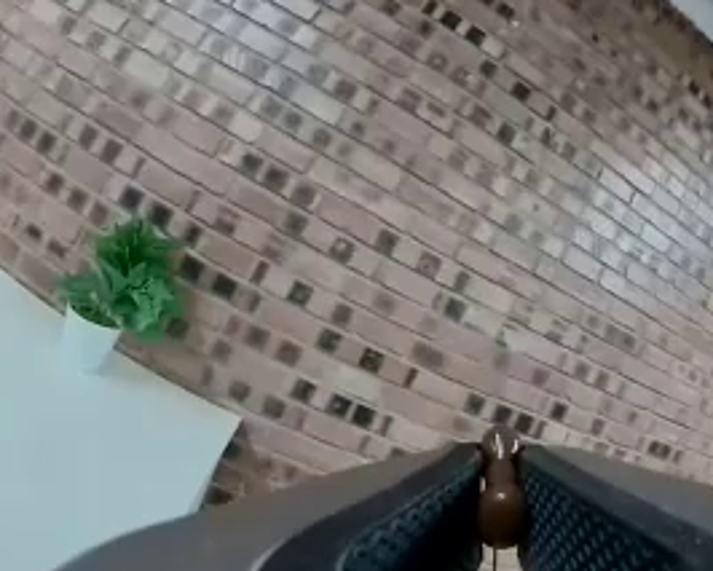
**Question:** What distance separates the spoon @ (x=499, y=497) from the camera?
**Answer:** 0.09 m

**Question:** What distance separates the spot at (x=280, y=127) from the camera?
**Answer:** 0.85 m

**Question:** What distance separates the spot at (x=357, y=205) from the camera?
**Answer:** 0.86 m

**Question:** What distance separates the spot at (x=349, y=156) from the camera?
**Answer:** 0.85 m

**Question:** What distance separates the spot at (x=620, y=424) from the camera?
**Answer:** 0.91 m

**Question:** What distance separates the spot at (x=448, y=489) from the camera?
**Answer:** 0.09 m

